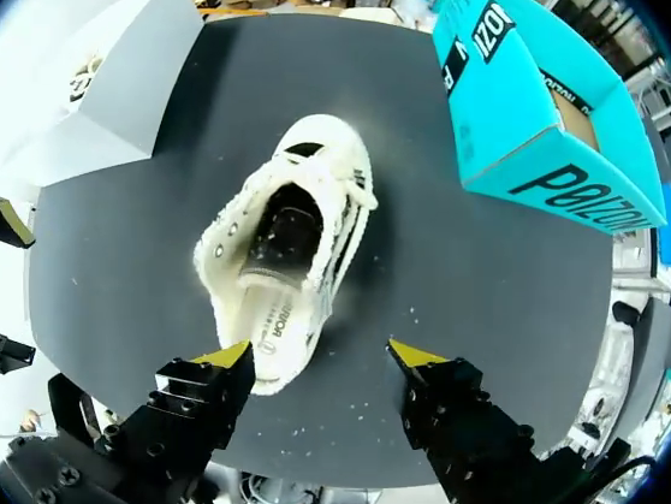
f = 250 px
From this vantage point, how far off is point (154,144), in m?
It's about 0.254m away.
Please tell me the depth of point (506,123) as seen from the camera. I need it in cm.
About 15.6cm from the camera.
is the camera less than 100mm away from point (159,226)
No.
